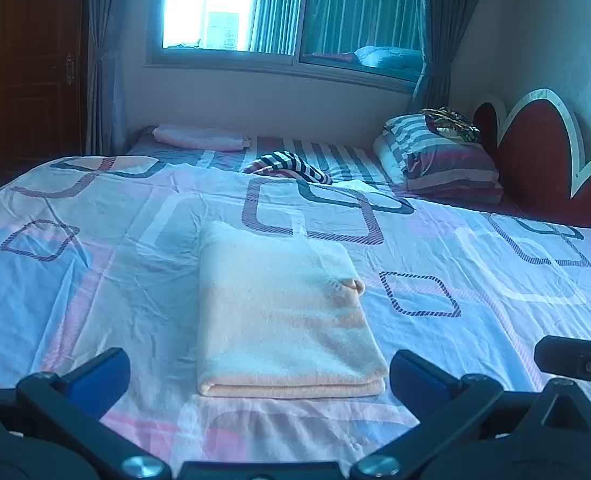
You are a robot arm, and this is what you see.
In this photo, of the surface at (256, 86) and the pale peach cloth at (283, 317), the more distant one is the surface at (256, 86).
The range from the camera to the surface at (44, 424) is 6.8 cm.
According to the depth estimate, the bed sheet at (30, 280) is 41.7 cm from the camera.
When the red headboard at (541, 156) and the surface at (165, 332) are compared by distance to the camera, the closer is the surface at (165, 332).
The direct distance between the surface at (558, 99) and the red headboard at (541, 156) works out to 28.8 cm.
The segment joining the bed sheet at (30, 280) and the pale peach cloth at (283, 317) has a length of 31.6 cm.
